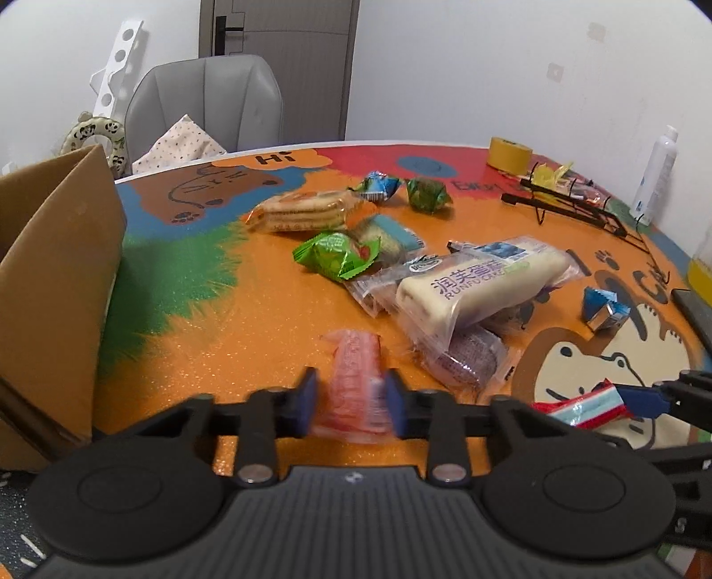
Does the yellow tape roll at pixel (x=507, y=154) or the biscuit pack at pixel (x=303, y=212) sit farther from the camera?
Answer: the yellow tape roll
Now find how far the purple packet at pixel (x=472, y=361) is from the green packet at pixel (x=338, y=256). Spell it out.
Answer: four inches
So how far away from us is point (x=616, y=285) in this picture? Spell it out.
Answer: eleven inches
What's the depth of the grey chair at pixel (x=209, y=98) in this frame? Spell it out.
Answer: thirty-one inches
Please tell me the depth of the long white cake pack at pixel (x=481, y=281) as seen from the camera. Spell it out.
Answer: six inches
Quick one: depth of the pink wrapped snack at pixel (x=356, y=383)? Spell it out.
Answer: six inches
From the pink wrapped snack at pixel (x=356, y=383), how far is point (x=298, y=480)? Spell it out.
Answer: four inches
